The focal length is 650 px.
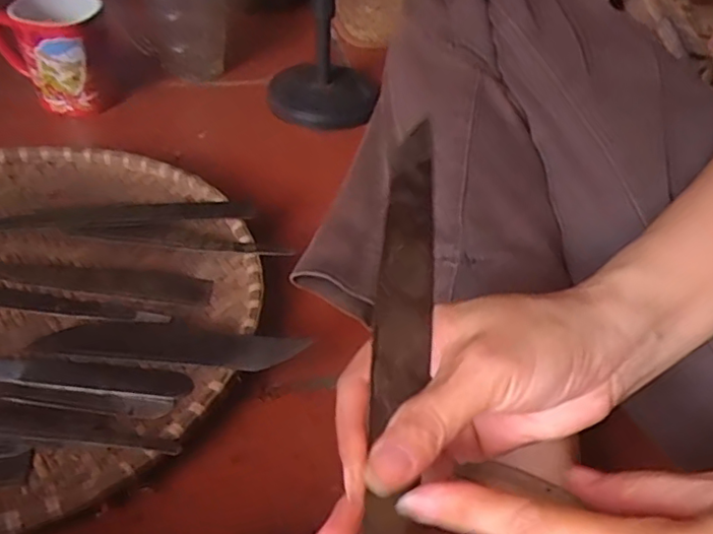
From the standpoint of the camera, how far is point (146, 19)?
0.696 m

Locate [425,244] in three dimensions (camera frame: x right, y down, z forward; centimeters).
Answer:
(2.8, -0.9, 26.3)

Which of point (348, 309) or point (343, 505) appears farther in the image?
point (348, 309)

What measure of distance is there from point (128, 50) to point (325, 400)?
476 mm

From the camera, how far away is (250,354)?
1.294ft

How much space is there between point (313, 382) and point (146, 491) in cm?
12.1

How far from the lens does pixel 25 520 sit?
0.318 meters

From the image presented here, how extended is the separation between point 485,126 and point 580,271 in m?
0.101

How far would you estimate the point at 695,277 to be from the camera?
255mm

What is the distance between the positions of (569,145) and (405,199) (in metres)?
0.139

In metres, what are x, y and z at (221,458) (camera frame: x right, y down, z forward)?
(-0.078, 0.111, 0.371)

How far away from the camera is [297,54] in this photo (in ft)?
2.718

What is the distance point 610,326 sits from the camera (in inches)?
9.59

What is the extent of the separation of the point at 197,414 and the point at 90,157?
0.285 metres

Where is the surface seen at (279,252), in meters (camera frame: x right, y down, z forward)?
(-0.054, -0.010, 0.463)

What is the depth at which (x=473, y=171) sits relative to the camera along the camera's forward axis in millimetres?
372

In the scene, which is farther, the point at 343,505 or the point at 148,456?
the point at 148,456

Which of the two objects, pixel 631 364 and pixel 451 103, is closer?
pixel 631 364

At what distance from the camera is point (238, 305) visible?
0.455 metres

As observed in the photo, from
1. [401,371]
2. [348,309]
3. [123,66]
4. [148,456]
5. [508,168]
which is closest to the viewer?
[401,371]

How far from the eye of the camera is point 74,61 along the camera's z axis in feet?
1.947

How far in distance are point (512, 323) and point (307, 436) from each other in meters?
0.196

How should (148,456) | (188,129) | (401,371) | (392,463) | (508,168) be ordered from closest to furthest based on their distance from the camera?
(392,463) < (401,371) < (148,456) < (508,168) < (188,129)
